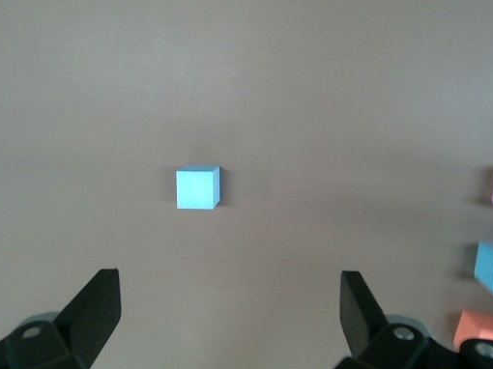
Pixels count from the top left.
**Which side would I find the light blue block at 197,181 on relative to my fingers, left or right?**
Left, I think.

**Is the light blue block at 197,181 still farther away than 0.3 meters along the line the tool tip is pointing? Write 1 for yes and 0 for no.**
1

